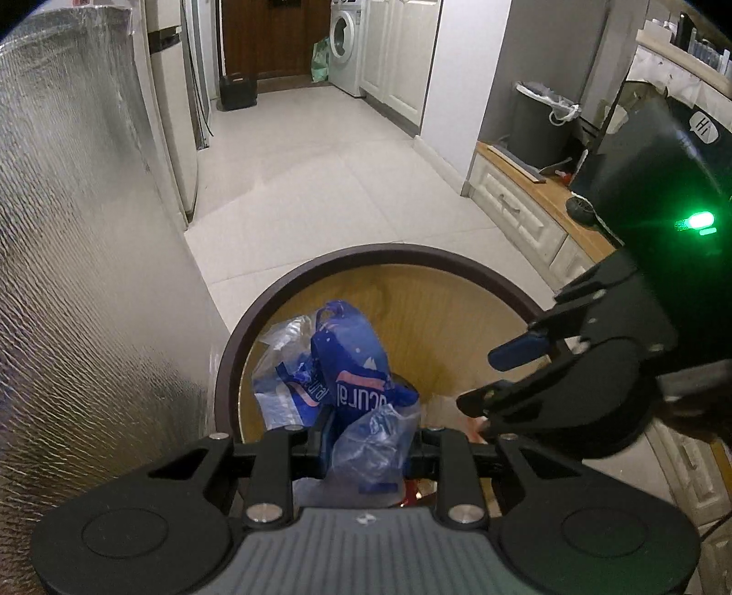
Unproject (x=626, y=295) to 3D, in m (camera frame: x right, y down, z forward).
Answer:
(0.118, -0.018, 0.122)

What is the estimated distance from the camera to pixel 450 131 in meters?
1.213

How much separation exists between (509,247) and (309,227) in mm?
705

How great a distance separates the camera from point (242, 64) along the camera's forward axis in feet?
6.630

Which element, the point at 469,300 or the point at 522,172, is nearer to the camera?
the point at 469,300

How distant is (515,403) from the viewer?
0.141 metres

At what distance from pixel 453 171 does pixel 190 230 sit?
1.057 meters

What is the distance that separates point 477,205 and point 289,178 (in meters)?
0.770

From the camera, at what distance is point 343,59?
73.61 inches

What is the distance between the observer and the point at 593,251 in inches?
31.30

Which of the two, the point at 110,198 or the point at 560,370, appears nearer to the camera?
the point at 560,370

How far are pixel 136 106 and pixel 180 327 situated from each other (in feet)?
0.847

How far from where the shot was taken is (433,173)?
1.381 metres

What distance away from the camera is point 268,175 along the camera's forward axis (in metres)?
1.283

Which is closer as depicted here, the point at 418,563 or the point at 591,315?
the point at 418,563

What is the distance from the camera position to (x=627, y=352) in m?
0.099

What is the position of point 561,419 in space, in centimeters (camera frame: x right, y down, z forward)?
(6.9, 3.0, 10.5)

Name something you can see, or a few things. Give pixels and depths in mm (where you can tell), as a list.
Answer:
- wrapper (348, 366): 131 mm
- floor (320, 160): 1380 mm
- washer (346, 46): 1763 mm
- wall (83, 252): 152 mm
- bin (256, 330)
